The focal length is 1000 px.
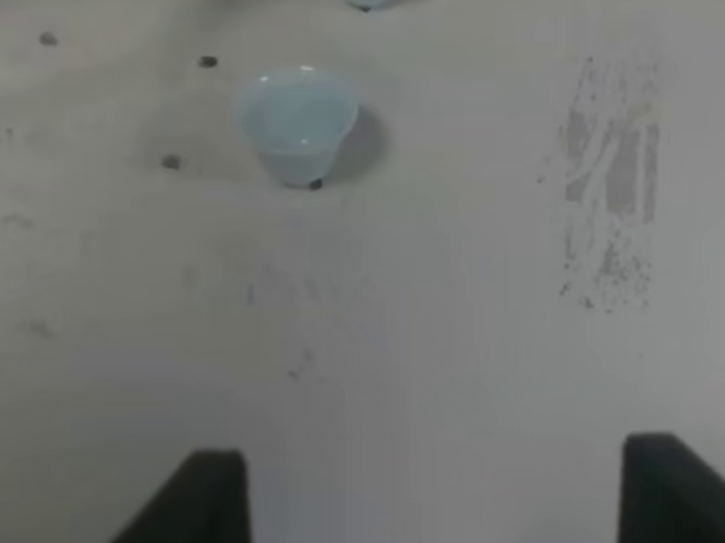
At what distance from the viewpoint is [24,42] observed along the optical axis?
0.46 meters

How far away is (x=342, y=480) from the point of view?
0.32 m

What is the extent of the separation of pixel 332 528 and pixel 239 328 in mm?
82

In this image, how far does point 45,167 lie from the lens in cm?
40.6

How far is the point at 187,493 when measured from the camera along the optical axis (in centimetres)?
10.5

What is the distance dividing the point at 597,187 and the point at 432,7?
13.3cm

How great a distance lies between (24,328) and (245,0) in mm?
200

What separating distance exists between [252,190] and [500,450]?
0.14m

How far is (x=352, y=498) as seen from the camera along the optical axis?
312 millimetres

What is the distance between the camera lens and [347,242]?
1.241ft

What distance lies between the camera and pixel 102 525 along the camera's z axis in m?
0.31

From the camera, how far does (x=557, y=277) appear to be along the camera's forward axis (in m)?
0.37

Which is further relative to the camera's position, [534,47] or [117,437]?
[534,47]

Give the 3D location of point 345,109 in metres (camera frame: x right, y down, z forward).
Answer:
(-0.007, -0.065, 0.398)

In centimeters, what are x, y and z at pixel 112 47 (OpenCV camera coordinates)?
(-11.2, -10.1, 45.3)

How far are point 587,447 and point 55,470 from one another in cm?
16.8

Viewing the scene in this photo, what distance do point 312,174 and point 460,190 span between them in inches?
2.32

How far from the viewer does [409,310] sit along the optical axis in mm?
357

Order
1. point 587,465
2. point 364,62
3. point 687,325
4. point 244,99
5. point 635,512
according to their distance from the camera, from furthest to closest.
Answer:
point 364,62 → point 244,99 → point 687,325 → point 587,465 → point 635,512

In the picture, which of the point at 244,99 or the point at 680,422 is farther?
the point at 244,99

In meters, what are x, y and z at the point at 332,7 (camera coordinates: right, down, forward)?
(-0.014, -0.125, 0.471)

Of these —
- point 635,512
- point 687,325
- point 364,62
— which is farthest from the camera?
point 364,62

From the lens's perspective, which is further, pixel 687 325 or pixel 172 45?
pixel 172 45
